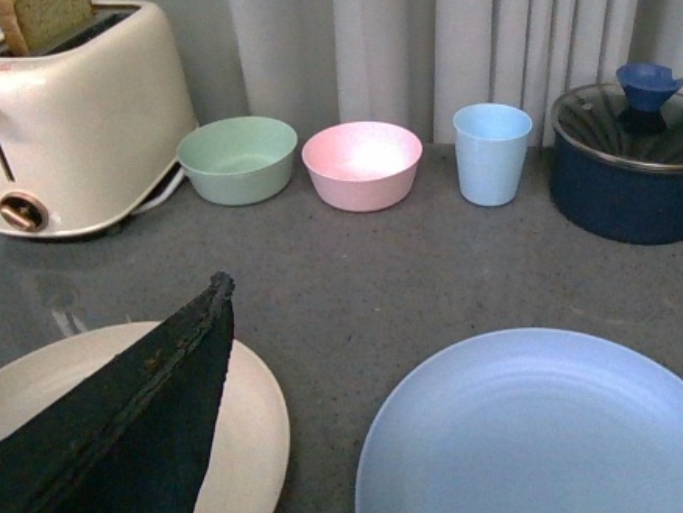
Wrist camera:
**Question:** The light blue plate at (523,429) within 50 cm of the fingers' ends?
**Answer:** yes

